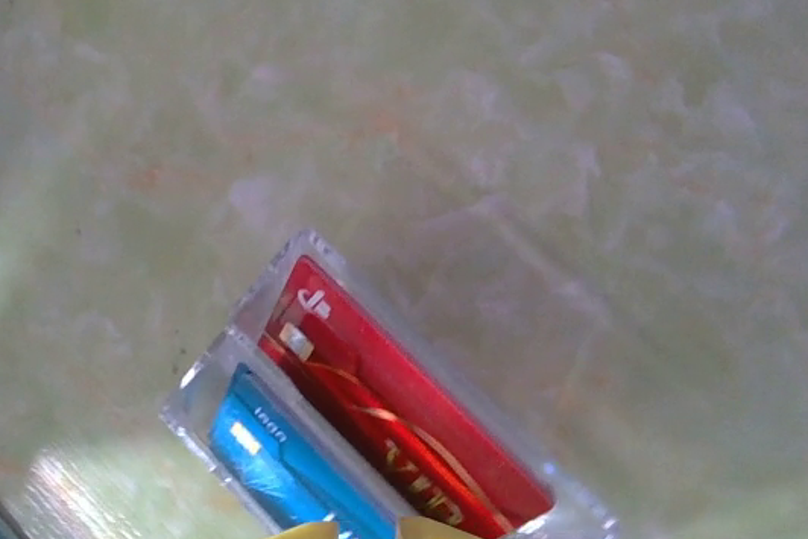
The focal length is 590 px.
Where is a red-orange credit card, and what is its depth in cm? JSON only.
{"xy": [404, 422], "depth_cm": 15.3}
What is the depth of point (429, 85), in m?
0.211
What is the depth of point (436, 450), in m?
0.151
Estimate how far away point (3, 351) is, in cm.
22.5
